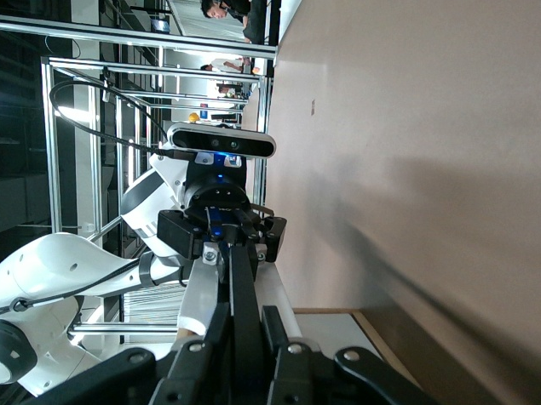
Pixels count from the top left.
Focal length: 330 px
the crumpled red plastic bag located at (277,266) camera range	No crumpled red plastic bag in this image.
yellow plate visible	Nope.
